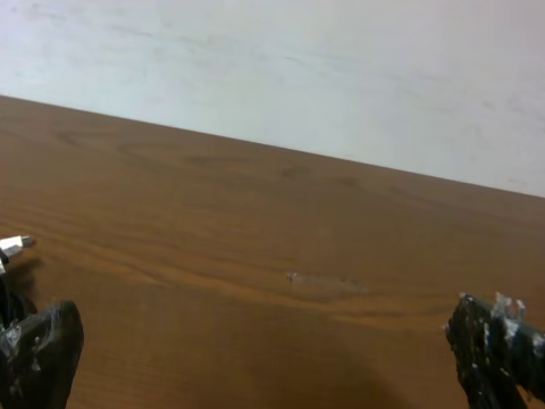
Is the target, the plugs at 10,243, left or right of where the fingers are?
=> left
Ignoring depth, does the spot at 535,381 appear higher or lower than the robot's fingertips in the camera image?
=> lower
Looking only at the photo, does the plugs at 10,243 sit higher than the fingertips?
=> yes
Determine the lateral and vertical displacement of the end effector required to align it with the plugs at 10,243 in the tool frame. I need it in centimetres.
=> left: 22.0 centimetres, then down: 9.5 centimetres
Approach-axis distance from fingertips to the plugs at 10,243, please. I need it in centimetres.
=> 20.5 centimetres
